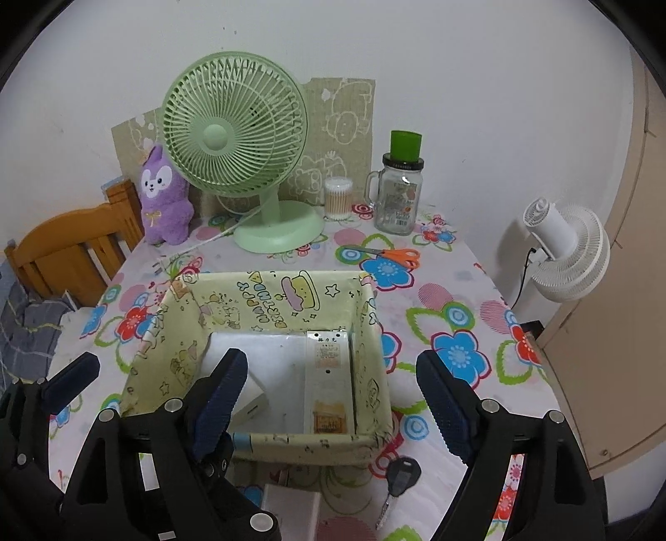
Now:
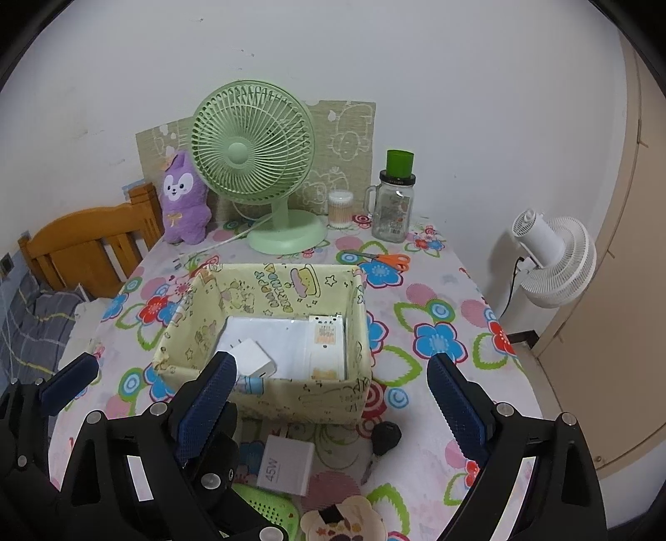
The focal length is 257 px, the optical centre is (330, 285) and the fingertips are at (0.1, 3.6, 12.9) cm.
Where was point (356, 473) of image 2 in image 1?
[370, 517]
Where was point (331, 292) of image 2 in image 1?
[333, 304]
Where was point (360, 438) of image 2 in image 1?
[374, 477]
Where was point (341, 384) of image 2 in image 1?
[354, 443]
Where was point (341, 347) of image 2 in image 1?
[347, 371]
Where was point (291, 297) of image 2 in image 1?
[283, 311]
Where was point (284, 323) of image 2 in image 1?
[278, 340]
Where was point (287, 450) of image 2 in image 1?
[289, 501]
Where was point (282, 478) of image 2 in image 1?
[285, 532]
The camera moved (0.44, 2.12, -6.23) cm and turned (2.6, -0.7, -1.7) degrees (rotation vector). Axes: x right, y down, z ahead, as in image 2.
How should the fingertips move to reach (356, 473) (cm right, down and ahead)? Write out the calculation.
Match in image 1: (370, 517)
Lens distortion: too large to triangulate
Depth by eye: about 20.4 cm
Right of the camera: about 2.6 cm
Down from the camera: about 18.7 cm
From the fingertips = (right, down, depth) - fingertips = (2.6, 18.7, 20.4) - (0.1, 3.6, 12.9) = (2.5, 15.1, 7.5) cm
Is that point where the fingertips would close? no
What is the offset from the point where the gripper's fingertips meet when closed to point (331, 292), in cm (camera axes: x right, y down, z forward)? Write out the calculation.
Match in image 1: (333, 304)
Lens distortion: small
Without the rotation = (333, 304) rotated by (-2.6, 0.7, 1.7) degrees = (335, 316)
Shift in y = 316 - 292 = 24 px
Pixels from centre = 316 - 285 = 31 px
Depth = (focal length * move down - pixels from centre * move ahead) / shift = (257 * 2.12 - 31 * (-6.23)) / 24 = (544.84 - (-193.13)) / 24 = 737.97 / 24 = 30.7 cm
Right of the camera = (x - centre x) * depth / focal length = (331 - 330) * 30.7 / 257 = 0.1 cm
Down from the camera = (y - centre y) * depth / focal length = (292 - 285) * 30.7 / 257 = 0.8 cm
From the fingertips = (right, down, depth) - fingertips = (0.1, 0.8, 30.7) - (0.1, 3.6, 12.9) = (0.0, -2.8, 17.8) cm
Is that point where the fingertips would close? no
